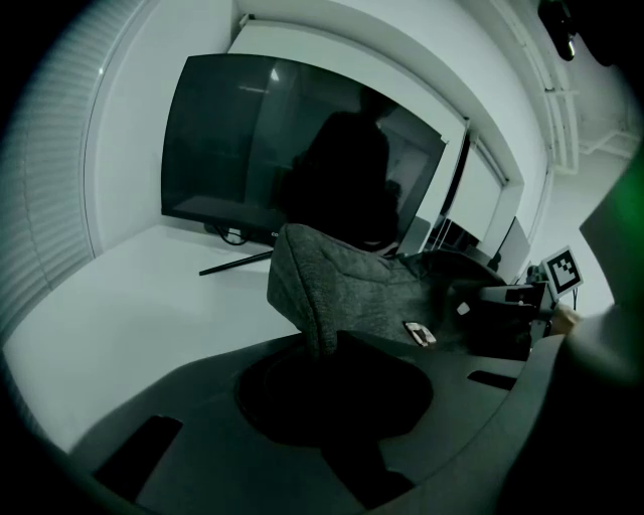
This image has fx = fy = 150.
Can you see whether the spot at pixel column 444, row 167 or the spot at pixel column 265, row 263 is farther from the camera?
the spot at pixel column 444, row 167
Can you tell how much farther the camera is from the spot at pixel column 216, row 239 than from the spot at pixel column 409, row 138 (cm)?
16.9 cm
What's the camera's distance to the spot at pixel column 183, row 285 (cm)?
24.2 cm
Need the farther of the spot at pixel column 272, row 331 and the spot at pixel column 246, row 227 from the camera.
the spot at pixel column 246, row 227
